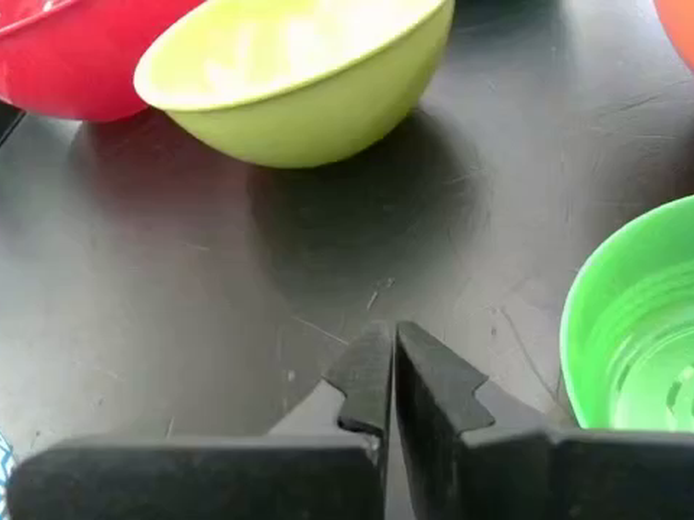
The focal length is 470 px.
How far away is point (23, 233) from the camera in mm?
326

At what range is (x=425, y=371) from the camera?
77 mm

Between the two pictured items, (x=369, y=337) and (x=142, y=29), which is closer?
(x=369, y=337)

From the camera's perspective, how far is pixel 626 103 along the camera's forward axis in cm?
23.1

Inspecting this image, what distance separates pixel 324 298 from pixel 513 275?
0.076m

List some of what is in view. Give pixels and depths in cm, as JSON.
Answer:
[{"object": "small green bowl", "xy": [691, 340], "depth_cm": 14.0}]

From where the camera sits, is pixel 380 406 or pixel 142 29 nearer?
pixel 380 406

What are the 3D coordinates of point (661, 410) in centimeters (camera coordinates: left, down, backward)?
(-8.7, 4.2, -13.0)

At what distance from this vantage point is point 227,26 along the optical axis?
29.7 centimetres

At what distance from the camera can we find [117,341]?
219mm

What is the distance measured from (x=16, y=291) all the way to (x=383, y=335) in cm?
27.6

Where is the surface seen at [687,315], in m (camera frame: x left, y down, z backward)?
(-0.103, 0.017, -0.143)

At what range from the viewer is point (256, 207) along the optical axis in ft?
0.855

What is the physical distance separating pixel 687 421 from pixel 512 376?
0.152 ft

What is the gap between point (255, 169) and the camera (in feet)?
0.950

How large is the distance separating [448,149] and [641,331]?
0.134m

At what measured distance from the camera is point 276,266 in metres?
0.222
